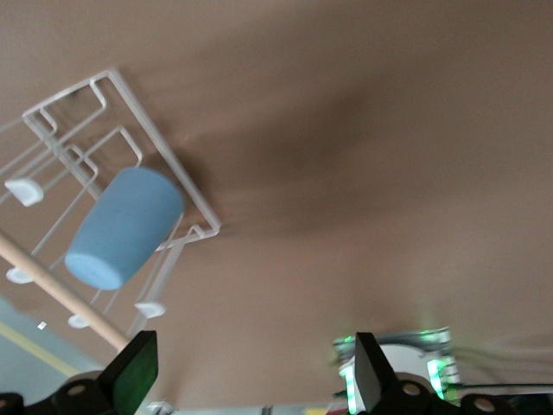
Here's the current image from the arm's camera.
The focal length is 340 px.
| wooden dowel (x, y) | (61, 295) |
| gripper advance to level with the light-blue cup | 6 inches. |
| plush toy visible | No. |
